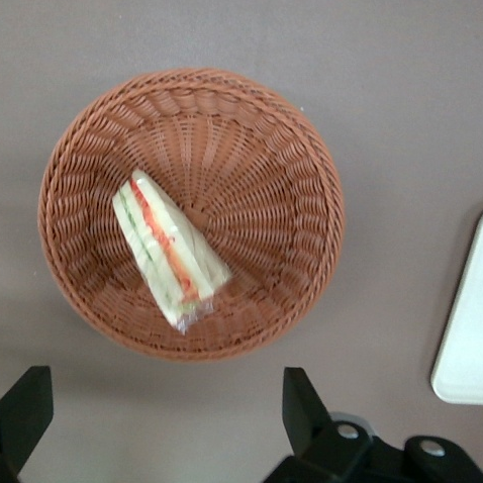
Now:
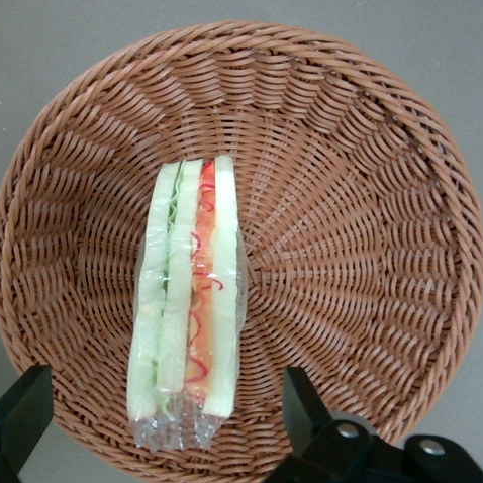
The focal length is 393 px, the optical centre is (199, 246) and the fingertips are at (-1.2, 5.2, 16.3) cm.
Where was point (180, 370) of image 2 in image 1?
[179, 289]
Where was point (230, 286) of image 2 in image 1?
[177, 235]
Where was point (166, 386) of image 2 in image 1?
[177, 300]
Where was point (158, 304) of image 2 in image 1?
[151, 268]
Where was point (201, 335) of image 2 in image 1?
[178, 268]
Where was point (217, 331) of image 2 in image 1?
[184, 261]
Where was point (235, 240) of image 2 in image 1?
[167, 212]
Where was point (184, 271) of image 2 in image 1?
[153, 244]
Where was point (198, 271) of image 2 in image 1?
[159, 239]
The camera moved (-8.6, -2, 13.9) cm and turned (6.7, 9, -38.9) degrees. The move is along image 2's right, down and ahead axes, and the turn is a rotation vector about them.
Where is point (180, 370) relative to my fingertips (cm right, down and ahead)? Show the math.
Same point in image 1: (179, 289)
Lens distortion: small
With the camera's turn undone = (179, 289) rotated by (-6.7, -9, 38.9) degrees = (81, 291)
Shift in x = 81 - 180 = -99 px
Pixels from centre = 81 - 199 = -118 px
Depth = (focal length × move right - pixels from centre × move ahead) / shift = (393 × (-8.6) - (-118) × 13.9) / (-99) = (-3379.8 - (-1640.2)) / (-99) = -1739.6 / (-99) = 17.6 cm
Right of the camera = (x - centre x) × depth / focal length = (180 - 199) × 17.6 / 393 = -0.9 cm
Down from the camera = (y - centre y) × depth / focal length = (370 - 246) × 17.6 / 393 = 5.6 cm
Offset = (right, down, depth) - fingertips = (-0.9, 5.6, 17.6) - (-1.2, 5.2, 16.3) = (0.3, 0.4, 1.3) cm
If I closed now, would that point be between the fingertips? maybe
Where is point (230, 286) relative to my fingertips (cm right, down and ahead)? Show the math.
Same point in image 1: (177, 235)
Lens distortion: small
With the camera's turn undone = (177, 235) rotated by (-6.7, -9, 38.9) degrees = (116, 246)
Shift in x = 116 - 230 = -114 px
Pixels from centre = 116 - 199 = -83 px
Depth = (focal length × move right - pixels from centre × move ahead) / shift = (393 × (-8.6) - (-83) × 13.9) / (-114) = (-3379.8 - (-1153.7)) / (-114) = -2226.1 / (-114) = 19.5 cm
Right of the camera = (x - centre x) × depth / focal length = (230 - 199) × 19.5 / 393 = 1.5 cm
Down from the camera = (y - centre y) × depth / focal length = (286 - 246) × 19.5 / 393 = 2.0 cm
Offset = (right, down, depth) - fingertips = (1.5, 2.0, 19.5) - (-1.2, 5.2, 16.3) = (2.7, -3.2, 3.2) cm
If I closed now, would that point be between the fingertips? no
